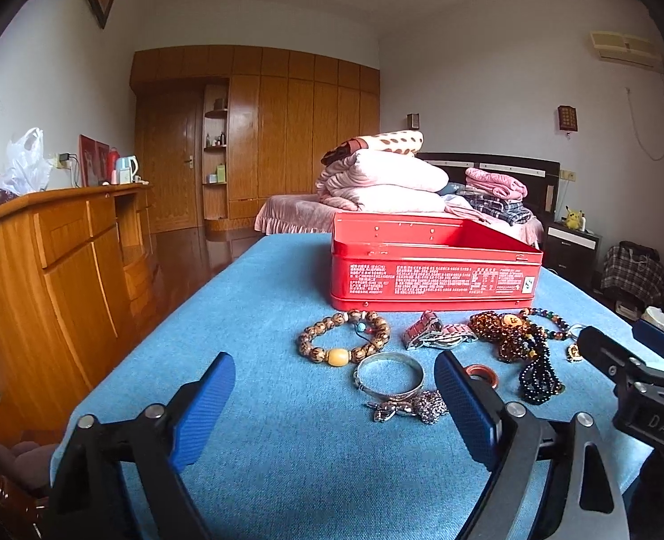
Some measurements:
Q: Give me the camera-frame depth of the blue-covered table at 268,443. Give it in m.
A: 0.12 m
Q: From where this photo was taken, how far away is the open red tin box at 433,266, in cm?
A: 25 cm
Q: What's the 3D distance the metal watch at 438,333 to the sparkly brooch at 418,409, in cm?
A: 8 cm
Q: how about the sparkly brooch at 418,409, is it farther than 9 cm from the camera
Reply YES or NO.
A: YES
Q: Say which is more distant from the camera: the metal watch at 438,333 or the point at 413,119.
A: the point at 413,119
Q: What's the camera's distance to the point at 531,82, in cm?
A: 171 cm
